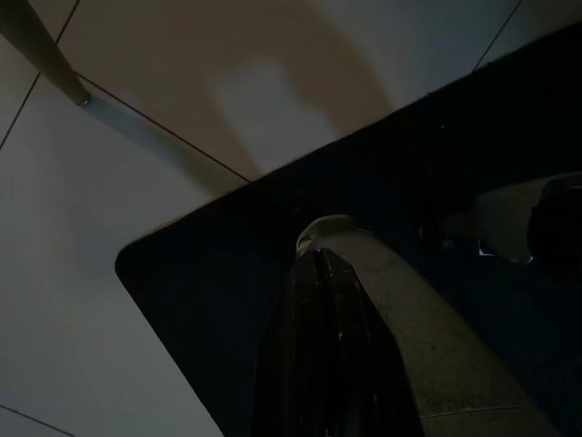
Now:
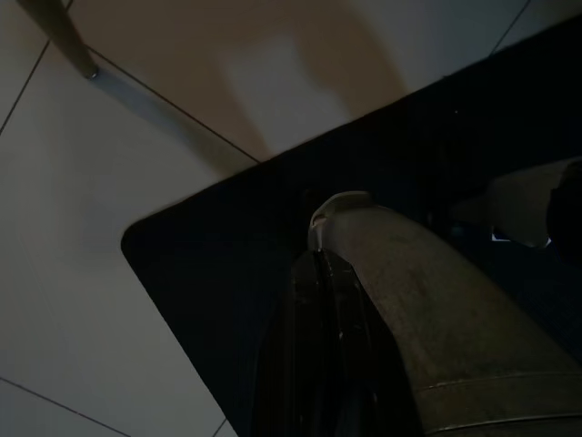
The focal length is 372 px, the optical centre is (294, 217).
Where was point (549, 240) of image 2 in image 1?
[531, 257]
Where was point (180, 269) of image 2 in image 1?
[174, 289]
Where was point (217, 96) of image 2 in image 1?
[207, 118]
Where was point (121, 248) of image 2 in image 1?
[115, 270]
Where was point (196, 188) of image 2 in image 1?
[189, 209]
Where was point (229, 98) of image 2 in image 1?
[218, 120]
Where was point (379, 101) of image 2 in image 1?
[366, 119]
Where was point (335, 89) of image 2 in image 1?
[322, 108]
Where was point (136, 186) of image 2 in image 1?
[129, 208]
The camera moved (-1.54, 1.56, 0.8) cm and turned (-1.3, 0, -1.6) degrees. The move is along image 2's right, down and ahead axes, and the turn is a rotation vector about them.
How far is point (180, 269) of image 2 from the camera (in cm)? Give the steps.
In image 1: (174, 289)
Lens distortion: small
With the camera's turn undone = (174, 289) rotated by (1.3, 0, 1.6) degrees = (173, 277)
Disparity in y = 277 - 269 = 8 px, too small to triangulate
Depth ~ 63.7 cm
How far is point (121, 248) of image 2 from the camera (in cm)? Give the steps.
In image 1: (115, 270)
Lens distortion: small
With the camera's turn undone = (115, 270) rotated by (1.3, 0, 1.6) degrees = (114, 256)
Disparity in y = 256 - 248 = 8 px, too small to triangulate
Depth ~ 62.2 cm
